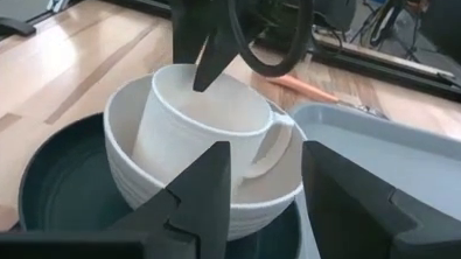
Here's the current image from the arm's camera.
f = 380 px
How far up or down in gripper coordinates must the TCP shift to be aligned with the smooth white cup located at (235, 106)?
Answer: 5.3 centimeters down
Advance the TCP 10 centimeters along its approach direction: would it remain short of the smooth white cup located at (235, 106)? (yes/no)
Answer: Yes
